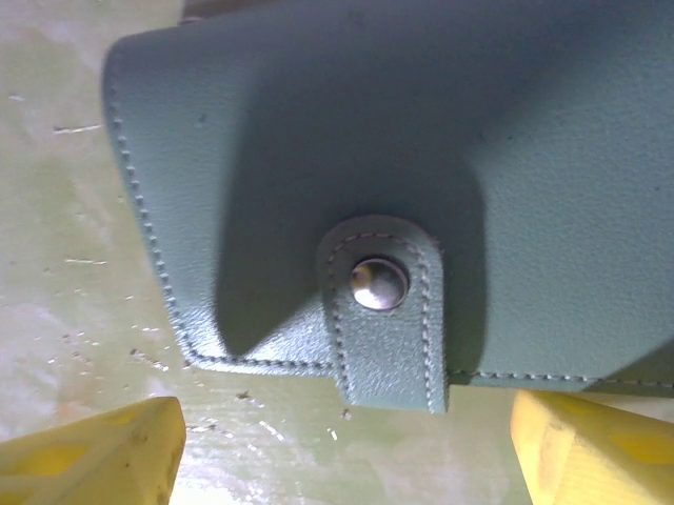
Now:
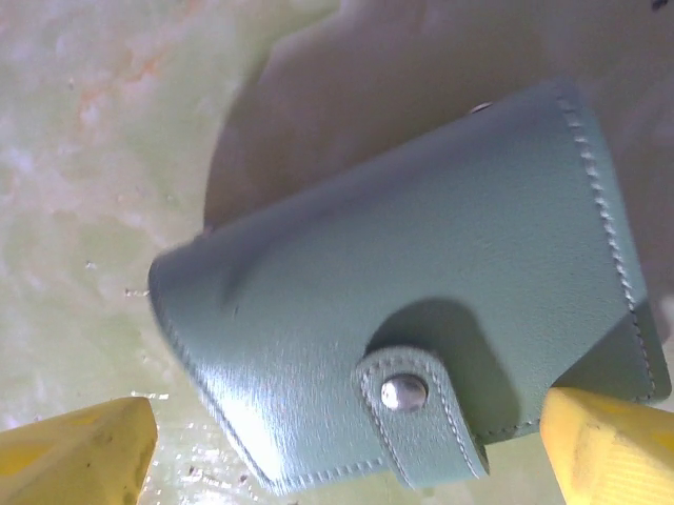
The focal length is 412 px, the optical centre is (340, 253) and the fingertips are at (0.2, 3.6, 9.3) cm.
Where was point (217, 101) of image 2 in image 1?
out of view
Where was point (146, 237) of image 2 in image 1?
[75, 56]
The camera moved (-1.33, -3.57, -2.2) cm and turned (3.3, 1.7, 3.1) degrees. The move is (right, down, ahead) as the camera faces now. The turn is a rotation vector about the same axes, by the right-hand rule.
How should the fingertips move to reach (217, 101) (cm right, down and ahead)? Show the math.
Same point in image 1: out of view, so can't triangulate
Estimated depth ≈ 11.0 cm
Right of the camera = (x − centre x) × depth / focal length = (217 − 340) × 11.0 / 412 = -3.3 cm
Down from the camera = (y − centre y) × depth / focal length = (101 − 253) × 11.0 / 412 = -4.1 cm
Offset = (right, down, depth) − fingertips = (-3.3, -4.1, 11.0) − (0.2, 3.6, 9.3) = (-3.5, -7.7, 1.7) cm
Between the fingers? no
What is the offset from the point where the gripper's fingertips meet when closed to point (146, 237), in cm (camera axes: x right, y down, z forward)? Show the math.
Same point in image 1: (75, 56)
Lens distortion: small
Without the rotation = (75, 56) rotated by (-3.3, -1.7, -3.1) degrees = (55, 96)
Parallax in y = 96 − 237 = -141 px
Pixels from centre = 96 − 253 = -157 px
Depth = (focal length × move down − pixels from centre × move ahead) / parallax = (412 × (-3.57) − (-157) × (-2.2)) / (-141) = (-1470.84 − 345.4) / (-141) = -1816.24 / (-141) = 12.9 cm
Right of the camera = (x − centre x) × depth / focal length = (146 − 340) × 12.9 / 412 = -6.1 cm
Down from the camera = (y − centre y) × depth / focal length = (237 − 253) × 12.9 / 412 = -0.5 cm
Offset = (right, down, depth) − fingertips = (-6.1, -0.5, 12.9) − (0.2, 3.6, 9.3) = (-6.3, -4.1, 3.6) cm
Between the fingers? no
